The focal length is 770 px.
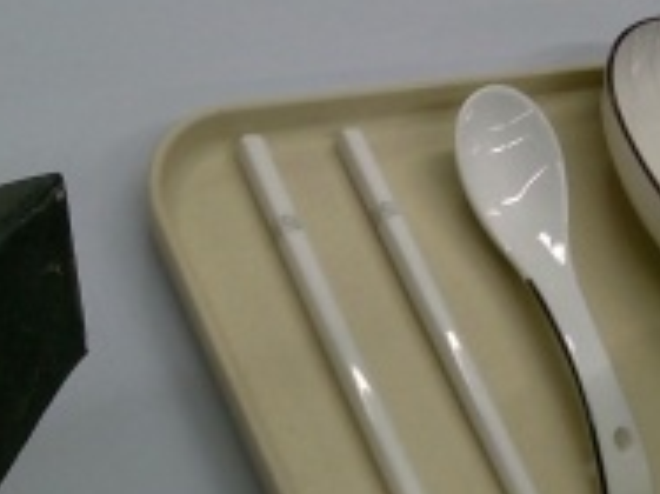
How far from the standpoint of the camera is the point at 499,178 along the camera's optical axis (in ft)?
0.778

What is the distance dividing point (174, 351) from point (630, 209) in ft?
0.568

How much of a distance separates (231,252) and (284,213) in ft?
0.062

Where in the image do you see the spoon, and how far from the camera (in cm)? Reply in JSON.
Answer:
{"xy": [531, 192], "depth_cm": 24.0}

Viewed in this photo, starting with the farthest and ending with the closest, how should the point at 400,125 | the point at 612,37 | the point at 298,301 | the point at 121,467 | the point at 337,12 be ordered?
1. the point at 612,37
2. the point at 337,12
3. the point at 400,125
4. the point at 298,301
5. the point at 121,467

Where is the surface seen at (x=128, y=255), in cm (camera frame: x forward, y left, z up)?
(19.5, 5.0, -0.2)

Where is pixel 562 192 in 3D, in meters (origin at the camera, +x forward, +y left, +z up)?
(0.246, -0.076, 0.018)

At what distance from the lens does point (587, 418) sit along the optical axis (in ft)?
0.662

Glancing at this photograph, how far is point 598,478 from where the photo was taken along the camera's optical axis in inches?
7.85

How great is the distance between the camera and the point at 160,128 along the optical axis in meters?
0.223

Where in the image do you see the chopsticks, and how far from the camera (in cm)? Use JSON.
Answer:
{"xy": [337, 315], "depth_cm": 19.8}

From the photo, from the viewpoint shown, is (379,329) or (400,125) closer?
(379,329)

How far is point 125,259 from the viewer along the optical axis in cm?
19.4

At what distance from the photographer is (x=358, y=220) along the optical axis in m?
0.224

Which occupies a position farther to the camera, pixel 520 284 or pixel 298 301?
pixel 520 284

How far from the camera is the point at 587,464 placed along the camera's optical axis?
203 millimetres

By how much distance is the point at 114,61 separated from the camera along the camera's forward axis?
231mm

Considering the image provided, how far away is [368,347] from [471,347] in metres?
0.031

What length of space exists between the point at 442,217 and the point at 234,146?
6.8cm
